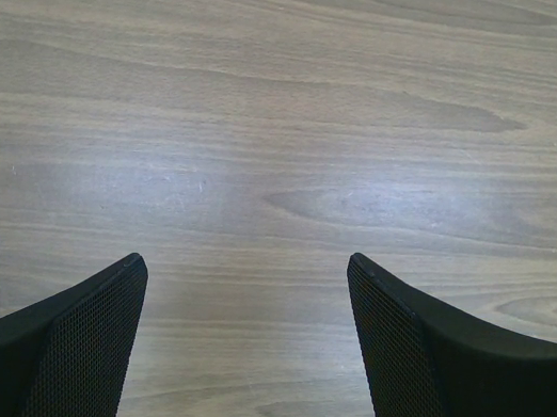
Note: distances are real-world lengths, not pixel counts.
dist the spot at (122,410) to the spot at (254,412): 8.3 cm
camera depth of the spot at (208,36): 27.2 cm
the spot at (160,194) depth (from camera): 26.3 cm
